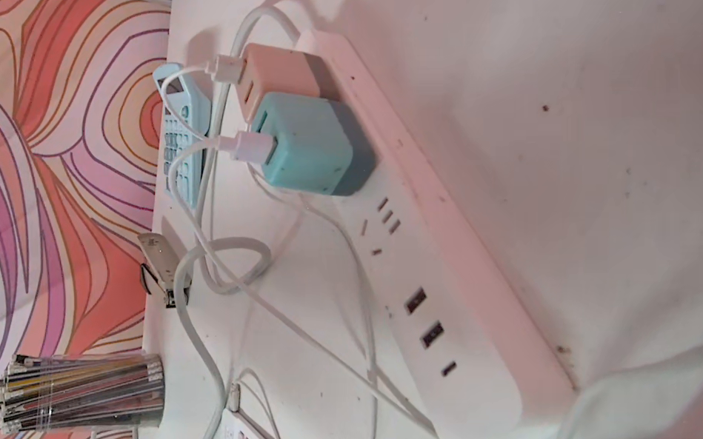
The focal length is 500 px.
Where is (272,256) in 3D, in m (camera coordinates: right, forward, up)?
(-0.061, 0.378, -0.026)

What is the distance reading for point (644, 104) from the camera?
18.3cm

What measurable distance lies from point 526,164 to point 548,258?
34mm

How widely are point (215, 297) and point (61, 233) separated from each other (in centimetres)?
36.4

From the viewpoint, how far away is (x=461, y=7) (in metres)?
0.244

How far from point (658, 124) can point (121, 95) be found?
70.0 cm

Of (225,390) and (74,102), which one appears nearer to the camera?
(225,390)

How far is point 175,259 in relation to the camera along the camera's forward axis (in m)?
0.575

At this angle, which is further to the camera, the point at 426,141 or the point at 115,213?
the point at 115,213

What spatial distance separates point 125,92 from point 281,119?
1.936 ft

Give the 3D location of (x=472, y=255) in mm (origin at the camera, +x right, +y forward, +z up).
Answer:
(45, 224, -13)

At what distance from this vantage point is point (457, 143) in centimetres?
24.1

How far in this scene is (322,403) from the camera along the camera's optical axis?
0.311 m

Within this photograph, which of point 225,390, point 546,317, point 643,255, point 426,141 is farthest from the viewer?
point 225,390

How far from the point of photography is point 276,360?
361mm

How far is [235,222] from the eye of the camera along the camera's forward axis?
44.0 centimetres

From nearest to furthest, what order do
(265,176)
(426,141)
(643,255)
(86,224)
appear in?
1. (643,255)
2. (265,176)
3. (426,141)
4. (86,224)

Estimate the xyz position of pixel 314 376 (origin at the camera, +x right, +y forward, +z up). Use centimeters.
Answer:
(-2.6, 32.0, -9.2)

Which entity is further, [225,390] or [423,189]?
[225,390]

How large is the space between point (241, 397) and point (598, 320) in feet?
0.952

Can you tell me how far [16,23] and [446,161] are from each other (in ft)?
2.221

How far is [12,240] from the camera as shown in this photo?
630mm

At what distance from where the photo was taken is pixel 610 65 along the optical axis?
0.192 m
